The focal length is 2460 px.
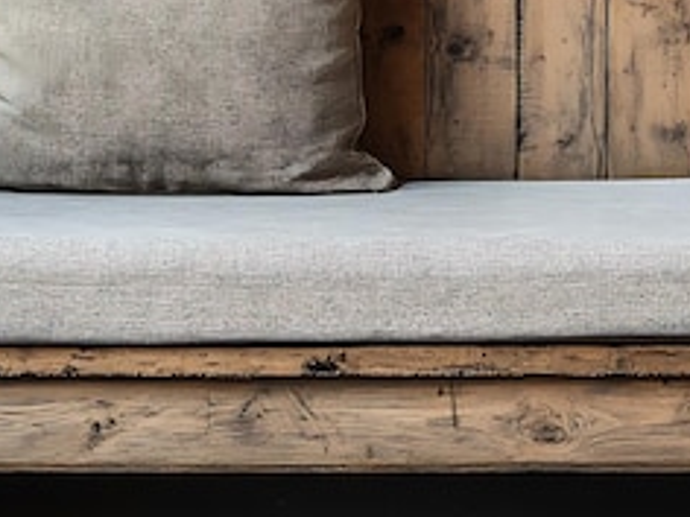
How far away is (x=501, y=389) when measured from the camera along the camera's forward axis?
3010mm

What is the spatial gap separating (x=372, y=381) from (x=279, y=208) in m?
0.36

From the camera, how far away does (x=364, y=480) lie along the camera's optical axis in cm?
373

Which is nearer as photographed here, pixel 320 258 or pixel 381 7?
pixel 320 258

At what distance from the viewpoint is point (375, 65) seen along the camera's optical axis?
3690 millimetres

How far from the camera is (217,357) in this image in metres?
3.00

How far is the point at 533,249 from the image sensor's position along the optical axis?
2.98 m

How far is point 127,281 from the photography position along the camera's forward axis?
2.99 metres

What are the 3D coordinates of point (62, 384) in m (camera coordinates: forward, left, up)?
(3.04, 0.34, -0.15)

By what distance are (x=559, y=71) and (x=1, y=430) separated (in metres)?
1.09

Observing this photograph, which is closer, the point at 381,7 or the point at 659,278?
the point at 659,278

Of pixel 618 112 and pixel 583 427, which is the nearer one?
pixel 583 427

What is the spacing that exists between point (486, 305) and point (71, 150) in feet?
2.42

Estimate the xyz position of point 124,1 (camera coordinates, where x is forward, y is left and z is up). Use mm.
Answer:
(3426, 306, 357)

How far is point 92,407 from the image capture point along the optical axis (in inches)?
120

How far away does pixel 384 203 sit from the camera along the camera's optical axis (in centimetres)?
336

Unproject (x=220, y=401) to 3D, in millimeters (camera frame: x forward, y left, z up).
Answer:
(3031, 151, -175)

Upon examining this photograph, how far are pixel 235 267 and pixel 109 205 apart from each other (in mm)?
382

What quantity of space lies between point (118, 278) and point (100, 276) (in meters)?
0.02

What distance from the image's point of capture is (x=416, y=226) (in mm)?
3107

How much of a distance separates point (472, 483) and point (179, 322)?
88 centimetres
